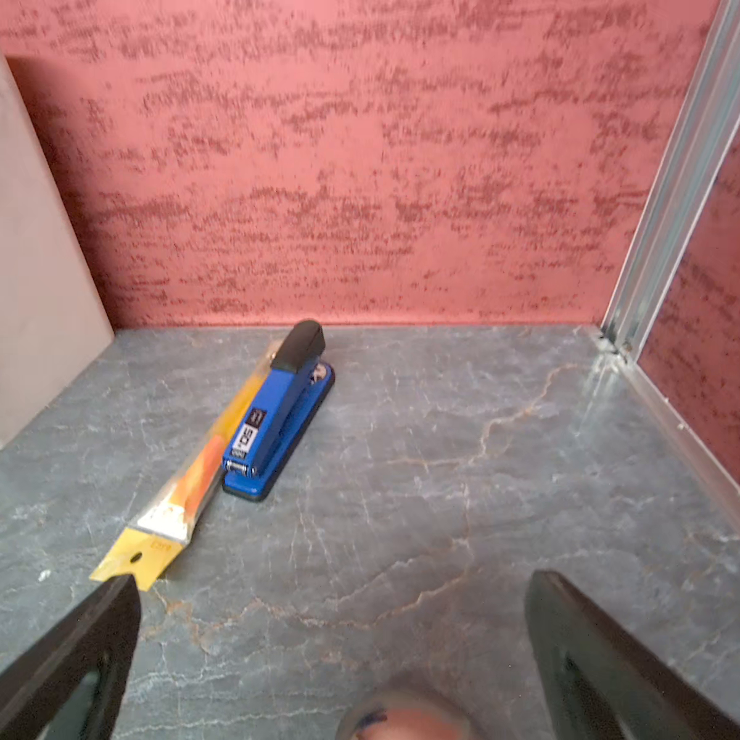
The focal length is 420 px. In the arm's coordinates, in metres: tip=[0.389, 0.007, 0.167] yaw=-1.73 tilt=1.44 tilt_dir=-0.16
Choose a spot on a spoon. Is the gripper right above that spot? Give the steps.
Spoon: at (408, 714)
Where the gripper would land: below the picture
Offset right in the picture ≈ 0.027 m
Offset up in the picture ≈ 0.022 m
Picture right, in the arm's axes = (cos(yaw), sin(yaw)) = (cos(-1.73), sin(-1.73)) = (-0.159, -0.987)
Picture up, in the arm's axes = (-sin(yaw), cos(yaw)) = (0.987, -0.159)
Move = offset right × picture right + offset up × picture up = 0.027 × (-0.159, -0.987) + 0.022 × (0.987, -0.159) = (0.017, -0.030) m
Target = tip + move = (0.389, 0.007) + (0.017, -0.030) = (0.406, -0.023) m
Distance to move = √(0.017² + (-0.030)²) = 0.034 m
Lined up (within 0.02 m)? 0.034 ≥ 0.02, so no
